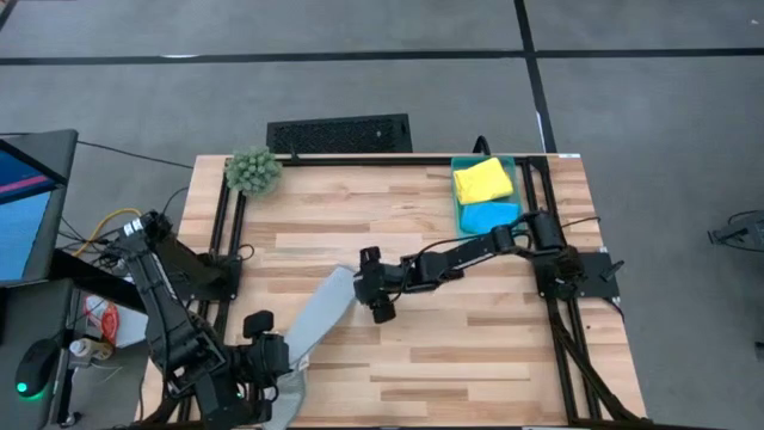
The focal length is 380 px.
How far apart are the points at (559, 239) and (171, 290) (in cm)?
65.2
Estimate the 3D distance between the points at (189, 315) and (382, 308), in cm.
47.6
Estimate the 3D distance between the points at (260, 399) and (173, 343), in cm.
18.3
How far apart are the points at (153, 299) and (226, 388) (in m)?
0.168
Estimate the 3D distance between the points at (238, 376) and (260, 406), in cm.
6.2
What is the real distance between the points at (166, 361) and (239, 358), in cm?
12.0
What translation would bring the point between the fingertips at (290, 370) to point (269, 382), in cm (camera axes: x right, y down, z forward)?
-1.8, -1.2, -8.0
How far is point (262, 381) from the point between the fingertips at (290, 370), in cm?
9.3
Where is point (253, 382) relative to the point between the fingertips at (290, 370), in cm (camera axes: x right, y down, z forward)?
-4.1, -1.6, -8.8
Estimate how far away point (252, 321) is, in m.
0.691
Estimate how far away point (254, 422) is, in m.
0.600
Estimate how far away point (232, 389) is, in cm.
53.5
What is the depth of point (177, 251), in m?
0.759
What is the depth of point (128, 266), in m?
0.575
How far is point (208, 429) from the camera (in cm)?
51.5
